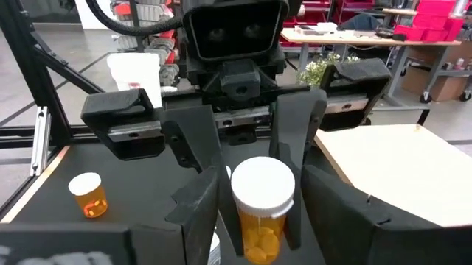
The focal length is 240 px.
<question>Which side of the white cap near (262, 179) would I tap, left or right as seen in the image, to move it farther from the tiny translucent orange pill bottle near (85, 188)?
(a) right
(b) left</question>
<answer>b</answer>
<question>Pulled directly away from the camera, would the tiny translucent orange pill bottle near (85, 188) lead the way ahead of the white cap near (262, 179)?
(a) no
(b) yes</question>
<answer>b</answer>
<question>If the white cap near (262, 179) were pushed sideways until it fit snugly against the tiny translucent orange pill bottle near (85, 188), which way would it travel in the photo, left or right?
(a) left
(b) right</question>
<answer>a</answer>
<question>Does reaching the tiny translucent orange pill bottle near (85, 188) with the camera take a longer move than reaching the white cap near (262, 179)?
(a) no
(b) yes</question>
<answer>b</answer>
